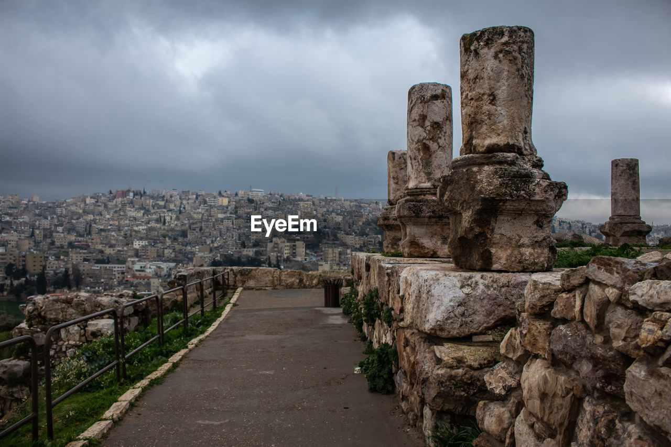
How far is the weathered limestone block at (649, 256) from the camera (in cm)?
213.1
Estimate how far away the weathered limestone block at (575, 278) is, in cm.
227.5
